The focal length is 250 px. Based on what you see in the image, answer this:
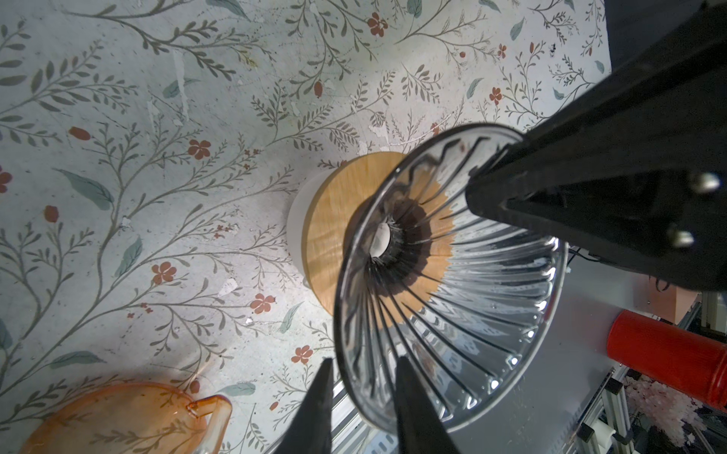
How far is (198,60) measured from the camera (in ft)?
0.58

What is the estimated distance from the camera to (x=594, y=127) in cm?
8.0

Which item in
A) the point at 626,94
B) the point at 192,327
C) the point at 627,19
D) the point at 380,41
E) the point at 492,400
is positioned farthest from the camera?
the point at 627,19

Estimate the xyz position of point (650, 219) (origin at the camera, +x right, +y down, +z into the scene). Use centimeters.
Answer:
(10.1, -0.3, 9.0)

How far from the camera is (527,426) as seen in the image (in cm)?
44.1

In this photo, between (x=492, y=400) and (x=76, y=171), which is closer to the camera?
(x=492, y=400)

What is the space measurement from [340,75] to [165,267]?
0.20m

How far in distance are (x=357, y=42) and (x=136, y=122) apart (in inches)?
6.97

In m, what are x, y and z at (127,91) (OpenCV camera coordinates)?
(-0.152, -0.081, 0.163)

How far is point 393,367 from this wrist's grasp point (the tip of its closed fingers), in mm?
13

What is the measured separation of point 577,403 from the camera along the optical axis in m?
0.51

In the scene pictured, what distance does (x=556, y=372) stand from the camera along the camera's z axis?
1.501 ft

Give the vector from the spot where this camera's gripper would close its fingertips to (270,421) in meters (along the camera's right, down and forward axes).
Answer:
(-0.086, 0.119, 0.144)

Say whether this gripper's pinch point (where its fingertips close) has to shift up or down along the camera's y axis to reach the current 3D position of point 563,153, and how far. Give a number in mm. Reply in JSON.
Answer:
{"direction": "up", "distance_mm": 74}

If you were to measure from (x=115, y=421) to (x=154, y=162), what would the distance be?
176mm

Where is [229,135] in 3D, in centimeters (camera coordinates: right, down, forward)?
(-10.1, -6.4, 19.1)

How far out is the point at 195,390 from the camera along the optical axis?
0.21 metres

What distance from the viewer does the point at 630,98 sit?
7.9 centimetres

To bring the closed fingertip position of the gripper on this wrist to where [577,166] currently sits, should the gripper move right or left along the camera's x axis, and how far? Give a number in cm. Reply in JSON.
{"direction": "right", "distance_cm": 6.9}

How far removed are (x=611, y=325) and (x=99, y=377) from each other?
0.79 m

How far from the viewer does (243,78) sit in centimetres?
19.0

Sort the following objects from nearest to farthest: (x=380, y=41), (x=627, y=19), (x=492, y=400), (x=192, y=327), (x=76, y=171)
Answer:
(x=492, y=400) < (x=76, y=171) < (x=192, y=327) < (x=380, y=41) < (x=627, y=19)

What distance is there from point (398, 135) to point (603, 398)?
0.73 meters

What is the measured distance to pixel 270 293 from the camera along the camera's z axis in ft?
0.73

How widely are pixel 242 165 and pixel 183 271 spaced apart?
0.09 meters

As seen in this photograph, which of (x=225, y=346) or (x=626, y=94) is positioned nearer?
(x=626, y=94)
